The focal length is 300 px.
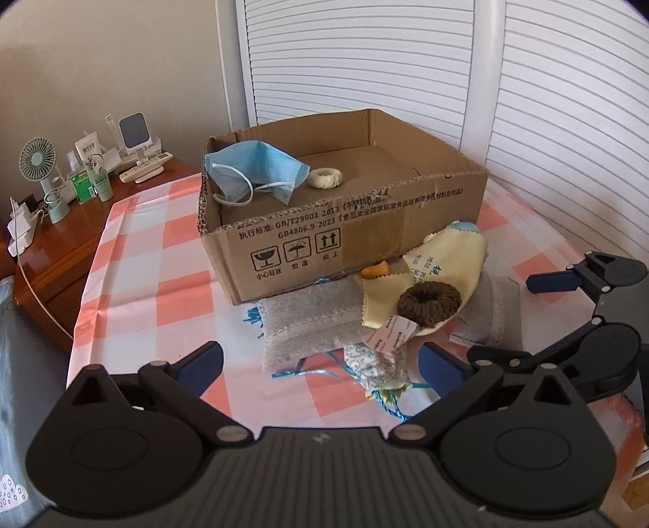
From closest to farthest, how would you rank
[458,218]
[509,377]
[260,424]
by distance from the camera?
[509,377] < [260,424] < [458,218]

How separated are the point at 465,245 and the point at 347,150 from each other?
0.905ft

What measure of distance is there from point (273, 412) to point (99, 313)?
0.200m

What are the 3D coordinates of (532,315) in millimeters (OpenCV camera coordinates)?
(185, 37, 216)

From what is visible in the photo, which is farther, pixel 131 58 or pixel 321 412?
pixel 131 58

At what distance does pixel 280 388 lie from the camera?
19.4 cm

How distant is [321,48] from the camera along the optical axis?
56.8cm

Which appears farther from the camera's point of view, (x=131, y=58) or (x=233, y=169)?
(x=131, y=58)

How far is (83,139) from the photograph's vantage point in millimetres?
426

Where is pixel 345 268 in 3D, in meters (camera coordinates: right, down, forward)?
(0.021, -0.004, 0.256)

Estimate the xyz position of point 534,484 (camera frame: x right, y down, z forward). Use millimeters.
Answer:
(41, 40, 36)

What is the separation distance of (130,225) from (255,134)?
0.211m

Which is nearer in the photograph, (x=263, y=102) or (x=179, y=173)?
(x=179, y=173)

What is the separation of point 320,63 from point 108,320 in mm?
691

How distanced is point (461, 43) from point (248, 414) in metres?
0.584

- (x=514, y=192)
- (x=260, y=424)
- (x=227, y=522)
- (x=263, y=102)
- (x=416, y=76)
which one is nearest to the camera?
(x=227, y=522)

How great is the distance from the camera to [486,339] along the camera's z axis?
0.194 metres

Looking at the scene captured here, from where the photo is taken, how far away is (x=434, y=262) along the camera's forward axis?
0.763 ft

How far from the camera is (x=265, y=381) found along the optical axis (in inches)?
7.78

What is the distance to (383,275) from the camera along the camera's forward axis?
0.845 ft

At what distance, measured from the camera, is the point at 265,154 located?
0.327 meters

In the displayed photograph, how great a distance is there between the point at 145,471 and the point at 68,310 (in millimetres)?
622

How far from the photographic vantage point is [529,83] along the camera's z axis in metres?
0.293
